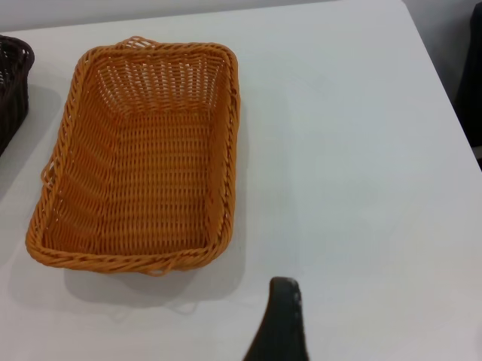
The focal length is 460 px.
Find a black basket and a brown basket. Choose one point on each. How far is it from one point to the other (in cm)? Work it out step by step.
Black basket: pixel (13, 82), depth ≈ 57.4 cm
Brown basket: pixel (138, 158), depth ≈ 57.7 cm
Offset in the image plane ≈ 18.0 cm
Depth offset = 57.7 − 57.4 = 0.3 cm
Distance = √(offset in the image plane² + depth offset²) = √(18.0² + 0.3²) = 18.0 cm
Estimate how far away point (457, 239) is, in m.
0.500
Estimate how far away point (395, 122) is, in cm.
59.0
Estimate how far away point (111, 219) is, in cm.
53.0
